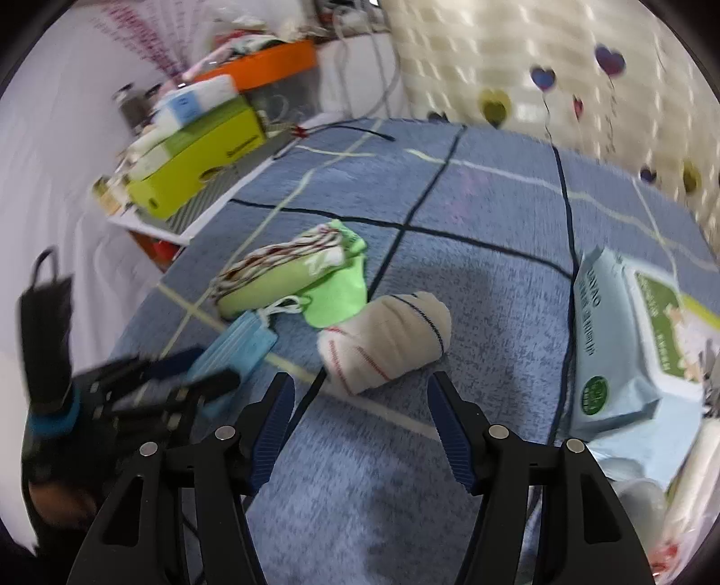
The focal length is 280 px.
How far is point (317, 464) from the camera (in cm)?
15.2
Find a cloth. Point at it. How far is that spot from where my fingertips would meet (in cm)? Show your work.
Where the fingertips would meet: pixel (361, 382), depth ≈ 12.9 cm
Cloth: pixel (398, 334), depth ≈ 14.9 cm
Ahead = object depth - fingertip depth = 14.9 - 12.9 = 2.0 cm
Right of the fingertips ≈ 2.1 cm
Down from the fingertips ≈ -2.1 cm
Distance = √(ahead² + right² + down²) = √(2.0² + 2.1² + (-2.1)²) = 3.6 cm
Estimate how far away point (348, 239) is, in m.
0.237
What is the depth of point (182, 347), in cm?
22.5
